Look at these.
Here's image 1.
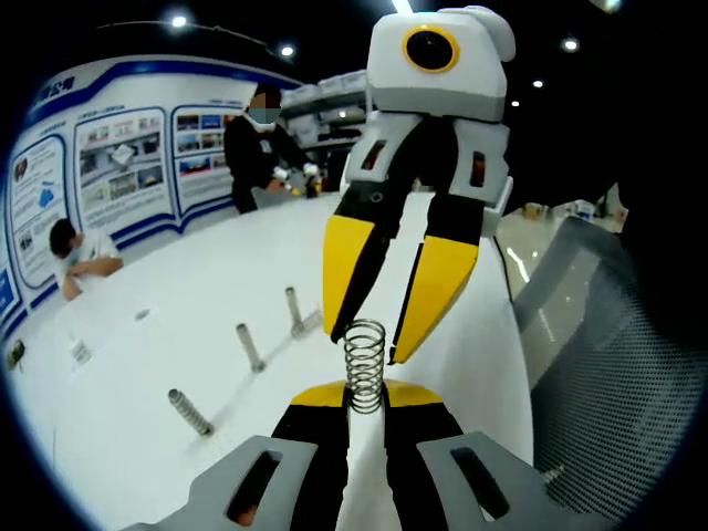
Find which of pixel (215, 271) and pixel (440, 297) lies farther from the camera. pixel (215, 271)
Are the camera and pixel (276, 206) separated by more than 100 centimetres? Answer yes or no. Yes
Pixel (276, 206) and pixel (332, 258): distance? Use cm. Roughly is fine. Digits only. 134
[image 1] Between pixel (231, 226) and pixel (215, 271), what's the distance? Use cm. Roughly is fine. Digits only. 53
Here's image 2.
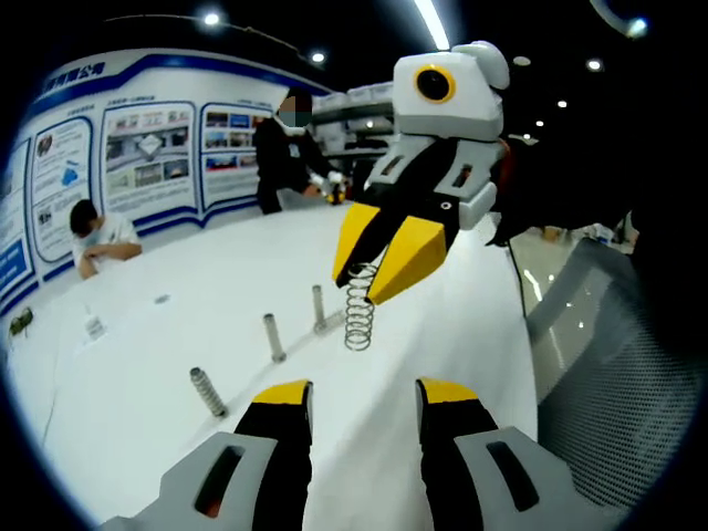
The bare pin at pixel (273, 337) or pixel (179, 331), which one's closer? bare pin at pixel (273, 337)
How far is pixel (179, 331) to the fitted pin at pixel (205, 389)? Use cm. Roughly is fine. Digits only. 19
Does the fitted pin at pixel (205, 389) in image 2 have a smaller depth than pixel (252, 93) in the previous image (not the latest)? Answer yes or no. Yes
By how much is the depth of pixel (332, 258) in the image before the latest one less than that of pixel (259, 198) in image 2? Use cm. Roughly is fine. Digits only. 133
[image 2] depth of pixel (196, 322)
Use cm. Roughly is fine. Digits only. 29
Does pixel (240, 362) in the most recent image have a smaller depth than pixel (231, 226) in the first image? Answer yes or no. Yes
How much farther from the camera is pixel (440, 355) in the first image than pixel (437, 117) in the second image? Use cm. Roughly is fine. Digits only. 10
